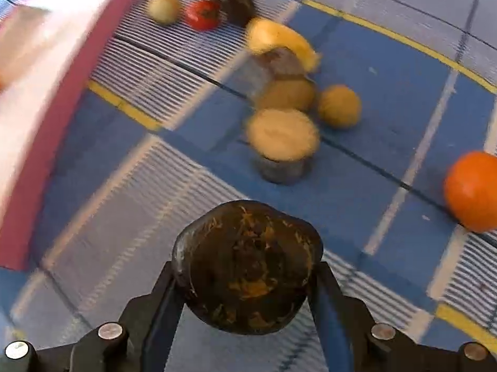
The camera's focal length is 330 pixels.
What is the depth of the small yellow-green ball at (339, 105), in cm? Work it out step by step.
Physical size ~ 2.4 cm
Edge pixels: (339, 84), (339, 129)
Size in the image = 129 - 84 = 45 px
Distance = focal length * physical size / size in the image = 330 * 2.4 / 45 = 17.6 cm
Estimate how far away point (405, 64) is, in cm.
19.0
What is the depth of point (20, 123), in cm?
21.6
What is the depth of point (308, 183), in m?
0.16
